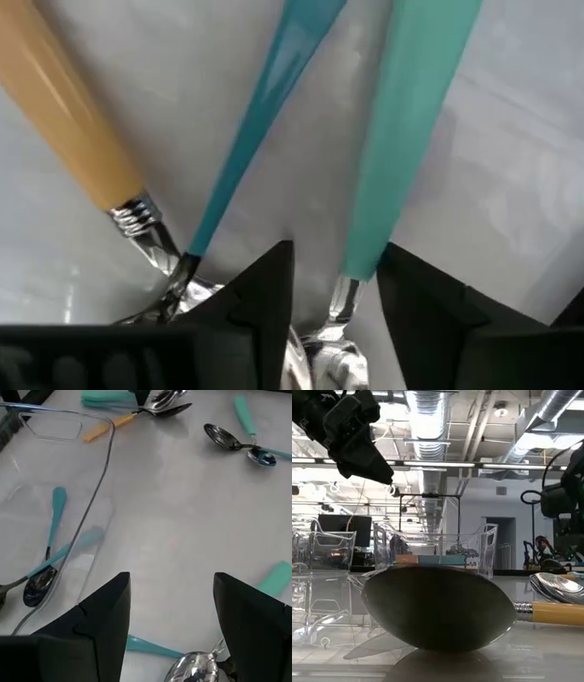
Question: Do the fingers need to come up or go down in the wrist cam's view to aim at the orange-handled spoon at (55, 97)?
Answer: up

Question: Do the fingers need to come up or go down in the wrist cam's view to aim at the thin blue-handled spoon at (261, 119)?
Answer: up

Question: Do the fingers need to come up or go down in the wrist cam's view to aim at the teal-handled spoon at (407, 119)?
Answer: up

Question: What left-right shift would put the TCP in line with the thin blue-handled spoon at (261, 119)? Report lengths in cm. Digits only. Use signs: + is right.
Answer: -2.0

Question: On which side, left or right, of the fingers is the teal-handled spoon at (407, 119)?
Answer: right

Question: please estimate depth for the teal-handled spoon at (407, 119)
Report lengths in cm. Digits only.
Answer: 8.1

